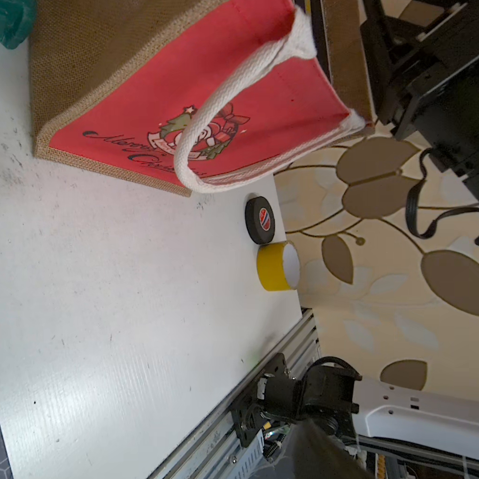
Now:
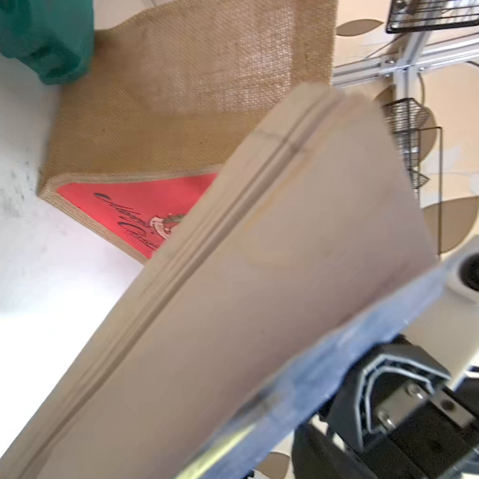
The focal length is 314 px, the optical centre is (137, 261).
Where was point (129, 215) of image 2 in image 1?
[128, 144]
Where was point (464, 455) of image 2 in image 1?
moved
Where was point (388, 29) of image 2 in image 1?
out of view
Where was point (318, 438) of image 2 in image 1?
on the gripper
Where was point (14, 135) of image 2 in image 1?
out of view
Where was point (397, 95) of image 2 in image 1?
out of view
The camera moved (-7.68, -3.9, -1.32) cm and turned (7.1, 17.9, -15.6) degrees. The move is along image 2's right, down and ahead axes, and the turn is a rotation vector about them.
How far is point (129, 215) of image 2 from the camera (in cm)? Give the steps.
Match in image 1: (128, 144)
Lens distortion: small, but non-square pixels can throw off triangulation
Depth by eye: about 34.1 cm
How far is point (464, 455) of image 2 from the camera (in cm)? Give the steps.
Match in image 1: it moved, so can't triangulate
Depth by eye: about 17.7 cm
